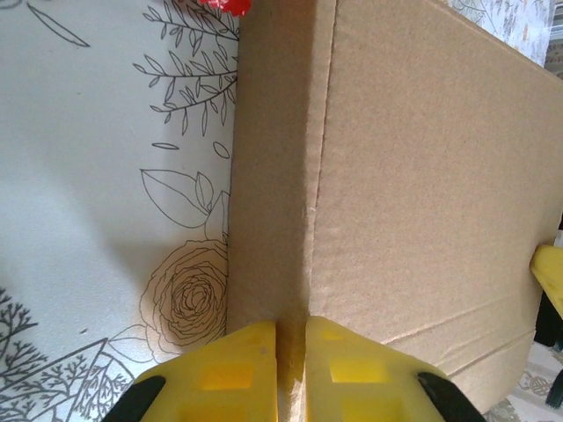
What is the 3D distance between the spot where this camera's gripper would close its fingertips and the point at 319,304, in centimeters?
1.5

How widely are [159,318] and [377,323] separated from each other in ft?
0.25

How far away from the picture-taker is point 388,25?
10.2 cm

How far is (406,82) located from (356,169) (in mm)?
36

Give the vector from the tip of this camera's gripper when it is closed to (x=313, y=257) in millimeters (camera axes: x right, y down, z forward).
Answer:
(7, -21, 4)

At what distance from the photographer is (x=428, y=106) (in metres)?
0.12

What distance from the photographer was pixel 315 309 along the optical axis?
0.10 metres

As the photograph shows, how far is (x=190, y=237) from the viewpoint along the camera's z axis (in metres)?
0.10

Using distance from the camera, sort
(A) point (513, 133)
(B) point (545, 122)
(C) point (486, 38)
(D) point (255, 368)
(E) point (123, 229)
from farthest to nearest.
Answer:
(B) point (545, 122) > (A) point (513, 133) > (C) point (486, 38) > (E) point (123, 229) > (D) point (255, 368)

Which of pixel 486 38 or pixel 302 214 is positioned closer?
pixel 302 214

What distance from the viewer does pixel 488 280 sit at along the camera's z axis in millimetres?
186

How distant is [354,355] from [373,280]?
5.2cm

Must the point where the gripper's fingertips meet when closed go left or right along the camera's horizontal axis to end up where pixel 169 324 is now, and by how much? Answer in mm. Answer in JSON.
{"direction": "left", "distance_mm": 37}

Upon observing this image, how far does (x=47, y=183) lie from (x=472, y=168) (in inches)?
6.14

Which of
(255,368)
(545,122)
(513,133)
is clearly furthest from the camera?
(545,122)

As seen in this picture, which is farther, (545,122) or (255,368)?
(545,122)

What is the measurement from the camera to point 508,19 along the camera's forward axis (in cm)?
34.1

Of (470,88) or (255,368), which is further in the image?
(470,88)

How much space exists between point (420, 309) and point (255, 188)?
0.09 metres

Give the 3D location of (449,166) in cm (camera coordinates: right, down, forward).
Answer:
(6.7, -1.8, 13.9)

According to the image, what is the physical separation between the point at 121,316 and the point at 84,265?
0.02 metres

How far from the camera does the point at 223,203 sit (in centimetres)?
11.2

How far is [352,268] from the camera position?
11.2cm

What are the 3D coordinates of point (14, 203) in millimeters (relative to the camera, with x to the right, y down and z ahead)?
(-57, -2, 71)

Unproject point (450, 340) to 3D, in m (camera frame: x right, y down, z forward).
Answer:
(0.083, 0.065, 0.170)

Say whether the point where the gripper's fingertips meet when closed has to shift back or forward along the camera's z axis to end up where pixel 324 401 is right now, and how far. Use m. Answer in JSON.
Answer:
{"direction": "back", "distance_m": 0.037}

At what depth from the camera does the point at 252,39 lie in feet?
0.33
